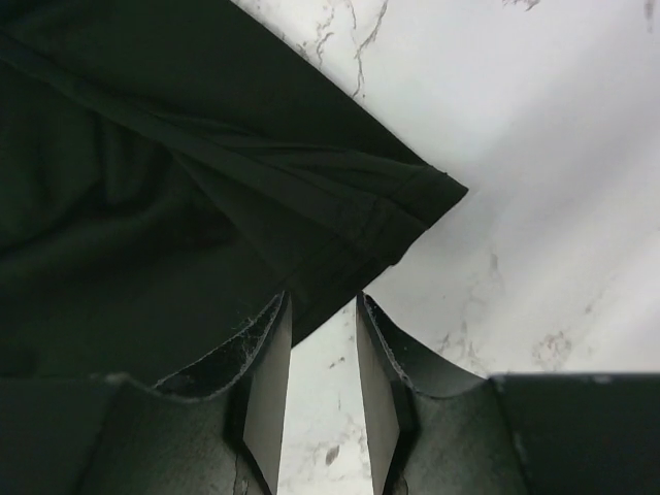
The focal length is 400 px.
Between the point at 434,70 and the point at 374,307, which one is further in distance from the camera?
the point at 434,70

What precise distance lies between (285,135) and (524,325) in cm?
13.9

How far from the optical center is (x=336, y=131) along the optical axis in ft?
0.55

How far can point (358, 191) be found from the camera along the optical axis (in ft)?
0.55

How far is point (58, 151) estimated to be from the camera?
17.4 cm

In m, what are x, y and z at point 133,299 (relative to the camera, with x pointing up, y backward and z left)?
(-0.024, -0.190, 0.092)

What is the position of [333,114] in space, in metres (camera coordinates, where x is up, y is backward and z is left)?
(0.055, -0.166, -0.002)

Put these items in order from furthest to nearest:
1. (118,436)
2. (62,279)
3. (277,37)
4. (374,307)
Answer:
1. (62,279)
2. (277,37)
3. (374,307)
4. (118,436)

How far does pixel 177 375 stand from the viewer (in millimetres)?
78

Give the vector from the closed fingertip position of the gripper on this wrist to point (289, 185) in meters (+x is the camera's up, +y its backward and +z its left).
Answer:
(0.047, -0.018, 0.014)

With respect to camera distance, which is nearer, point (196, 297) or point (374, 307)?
point (374, 307)

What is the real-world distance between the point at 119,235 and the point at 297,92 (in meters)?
0.10

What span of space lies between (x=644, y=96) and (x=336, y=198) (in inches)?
5.09

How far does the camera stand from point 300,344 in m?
0.20

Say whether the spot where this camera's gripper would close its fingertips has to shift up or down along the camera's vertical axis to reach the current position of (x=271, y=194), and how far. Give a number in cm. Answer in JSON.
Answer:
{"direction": "up", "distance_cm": 4.3}

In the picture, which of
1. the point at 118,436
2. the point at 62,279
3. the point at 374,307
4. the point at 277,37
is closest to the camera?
the point at 118,436

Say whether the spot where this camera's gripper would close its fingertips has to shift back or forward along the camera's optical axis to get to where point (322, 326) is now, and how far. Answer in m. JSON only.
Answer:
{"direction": "forward", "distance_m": 0.044}

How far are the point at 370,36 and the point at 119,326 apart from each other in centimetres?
17.3

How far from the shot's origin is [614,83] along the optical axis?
0.521ft

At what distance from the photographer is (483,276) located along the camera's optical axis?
0.18 m

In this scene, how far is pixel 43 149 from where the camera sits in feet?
0.57

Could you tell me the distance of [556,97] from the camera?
0.529 feet

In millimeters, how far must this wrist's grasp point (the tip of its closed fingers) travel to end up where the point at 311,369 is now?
65

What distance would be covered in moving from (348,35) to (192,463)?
0.16m

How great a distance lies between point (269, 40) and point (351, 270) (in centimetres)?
10.1

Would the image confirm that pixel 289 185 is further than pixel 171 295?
No

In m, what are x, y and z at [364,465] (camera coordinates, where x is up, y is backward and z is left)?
(-0.116, -0.213, -0.019)
